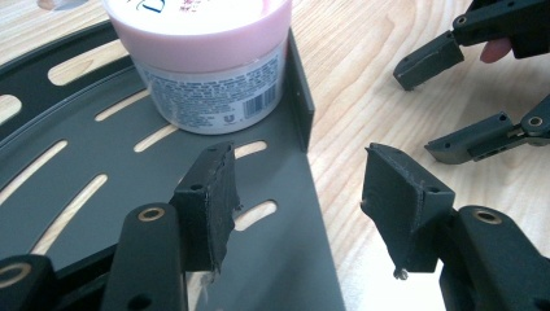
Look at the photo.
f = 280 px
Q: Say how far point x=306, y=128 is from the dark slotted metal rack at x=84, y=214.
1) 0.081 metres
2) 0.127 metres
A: 2
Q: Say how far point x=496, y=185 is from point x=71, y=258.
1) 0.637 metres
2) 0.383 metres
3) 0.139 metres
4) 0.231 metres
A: 4
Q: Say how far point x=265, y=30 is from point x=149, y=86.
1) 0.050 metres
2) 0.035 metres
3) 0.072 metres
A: 3
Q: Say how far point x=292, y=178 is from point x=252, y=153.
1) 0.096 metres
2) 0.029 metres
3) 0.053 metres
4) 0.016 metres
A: 2
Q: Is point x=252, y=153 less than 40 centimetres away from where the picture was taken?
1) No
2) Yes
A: 2
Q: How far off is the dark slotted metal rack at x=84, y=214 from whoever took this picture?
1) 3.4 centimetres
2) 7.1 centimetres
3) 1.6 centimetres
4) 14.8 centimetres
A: 4
